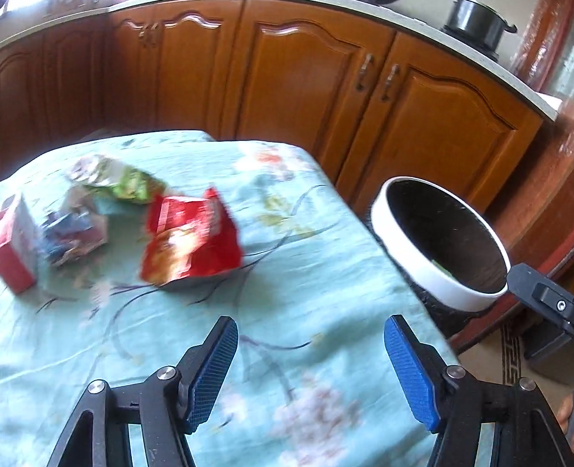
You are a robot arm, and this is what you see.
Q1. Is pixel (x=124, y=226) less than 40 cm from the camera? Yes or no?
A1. yes

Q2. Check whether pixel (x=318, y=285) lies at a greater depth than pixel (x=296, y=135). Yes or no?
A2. no

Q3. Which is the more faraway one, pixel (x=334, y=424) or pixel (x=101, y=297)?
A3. pixel (x=101, y=297)

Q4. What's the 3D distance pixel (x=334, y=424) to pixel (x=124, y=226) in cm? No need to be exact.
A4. 23 cm

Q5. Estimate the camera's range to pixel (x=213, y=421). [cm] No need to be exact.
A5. 12 cm

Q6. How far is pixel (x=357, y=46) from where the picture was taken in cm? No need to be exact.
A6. 55 cm

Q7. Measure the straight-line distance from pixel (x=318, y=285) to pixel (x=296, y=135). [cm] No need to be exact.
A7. 68 cm

